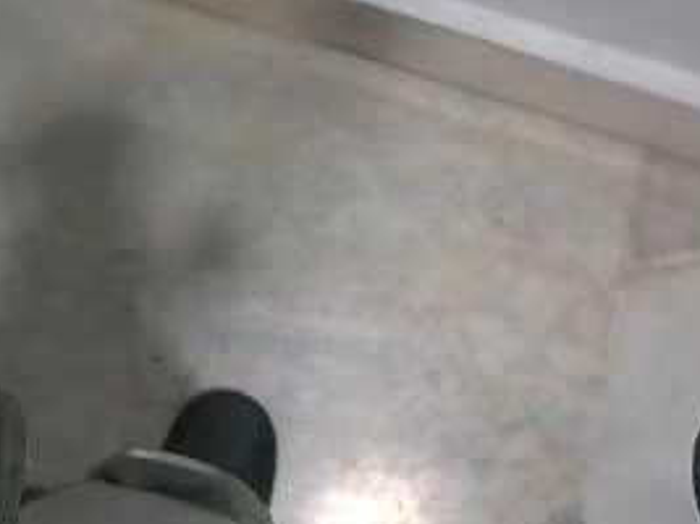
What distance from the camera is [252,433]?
23.50 inches

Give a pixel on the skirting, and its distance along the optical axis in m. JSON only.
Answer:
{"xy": [483, 48], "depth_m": 0.572}

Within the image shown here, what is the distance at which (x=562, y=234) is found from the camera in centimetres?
64.1

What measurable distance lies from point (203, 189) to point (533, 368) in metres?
0.221

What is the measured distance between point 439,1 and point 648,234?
19.7cm

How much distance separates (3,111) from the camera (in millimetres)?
620

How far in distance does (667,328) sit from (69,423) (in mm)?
358

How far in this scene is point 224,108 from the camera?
0.630 m

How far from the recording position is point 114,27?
24.78 inches

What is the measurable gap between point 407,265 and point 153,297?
0.151 m

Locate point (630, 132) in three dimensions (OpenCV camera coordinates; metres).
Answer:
(0.159, -0.073, 0.629)

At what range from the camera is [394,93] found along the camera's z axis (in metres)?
0.639

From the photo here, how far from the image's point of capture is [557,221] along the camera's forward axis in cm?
64.2

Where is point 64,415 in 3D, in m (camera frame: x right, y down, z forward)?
(-0.168, 0.090, 0.604)

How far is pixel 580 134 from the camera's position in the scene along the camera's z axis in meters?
0.647
